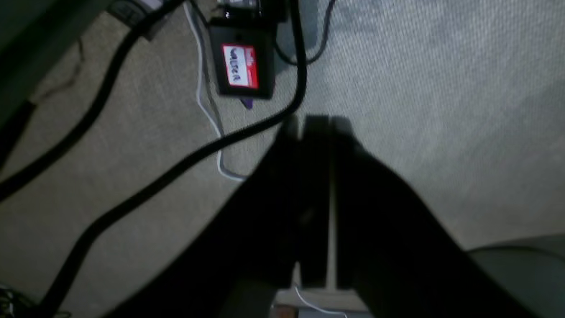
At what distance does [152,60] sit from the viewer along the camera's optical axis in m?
0.75

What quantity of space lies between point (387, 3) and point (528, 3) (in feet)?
0.73

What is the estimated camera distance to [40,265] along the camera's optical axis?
4.354 feet

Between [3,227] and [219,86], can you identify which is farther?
[3,227]

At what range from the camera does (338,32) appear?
663 millimetres

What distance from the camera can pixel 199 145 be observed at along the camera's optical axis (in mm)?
892

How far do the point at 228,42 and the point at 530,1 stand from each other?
471mm

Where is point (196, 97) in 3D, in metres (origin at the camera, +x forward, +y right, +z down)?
(0.799, -0.164, -0.118)

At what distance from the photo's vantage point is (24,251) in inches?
50.19

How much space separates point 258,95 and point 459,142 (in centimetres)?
43.7

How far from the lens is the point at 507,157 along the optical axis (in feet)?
2.67

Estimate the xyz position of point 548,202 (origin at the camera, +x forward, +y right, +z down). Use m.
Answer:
(0.903, 0.657, 0.107)

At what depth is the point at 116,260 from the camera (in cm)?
126.9

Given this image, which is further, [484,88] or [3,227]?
[3,227]

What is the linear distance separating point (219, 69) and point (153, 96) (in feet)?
0.74

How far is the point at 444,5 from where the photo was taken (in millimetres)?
610

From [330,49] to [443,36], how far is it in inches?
7.48

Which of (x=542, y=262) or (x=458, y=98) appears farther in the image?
(x=542, y=262)

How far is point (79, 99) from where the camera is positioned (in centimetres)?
82.6

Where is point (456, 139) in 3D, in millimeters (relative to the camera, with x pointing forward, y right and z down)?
(792, 363, -41)

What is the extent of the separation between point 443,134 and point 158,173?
0.65m
